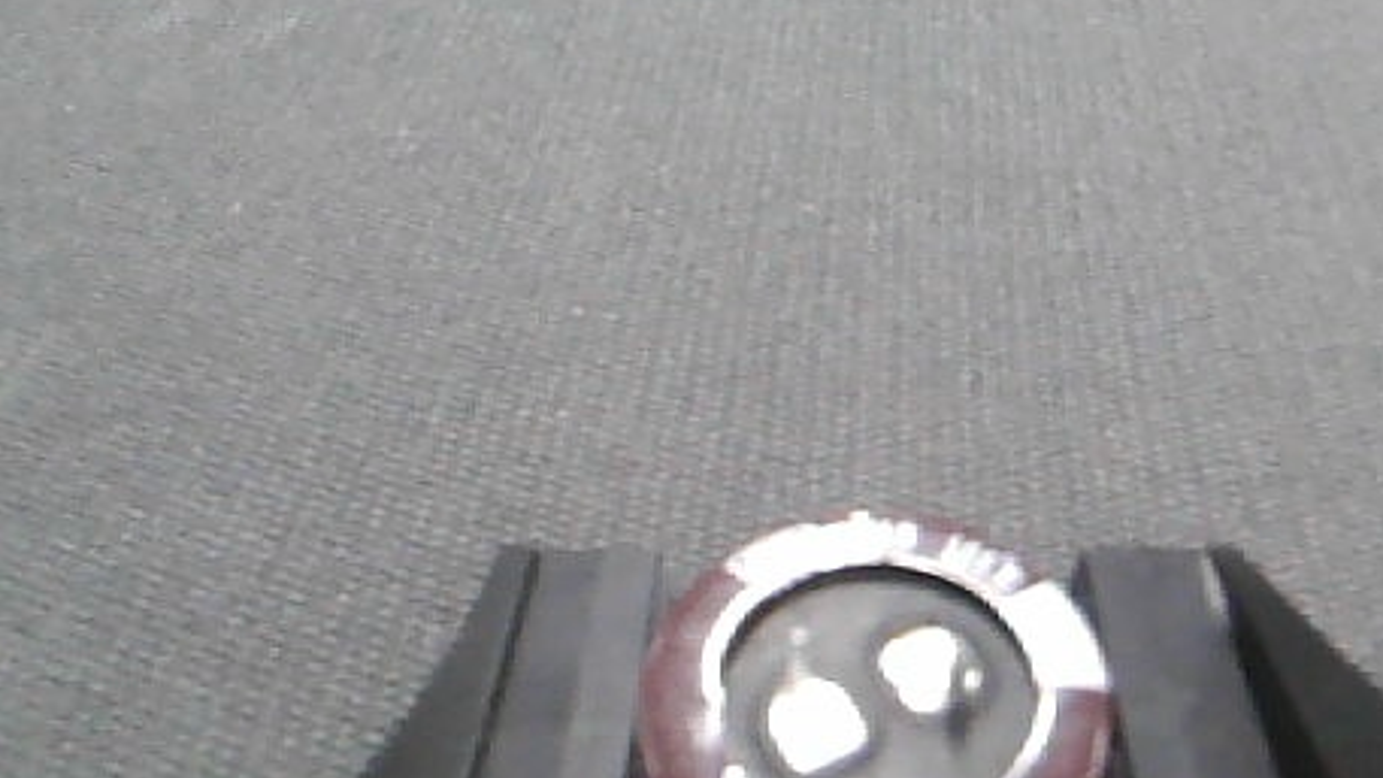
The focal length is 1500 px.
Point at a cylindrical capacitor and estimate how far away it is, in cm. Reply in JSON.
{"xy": [879, 700], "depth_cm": 8.8}
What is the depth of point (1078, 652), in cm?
9.1
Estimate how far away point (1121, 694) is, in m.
0.091
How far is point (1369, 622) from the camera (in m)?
0.139
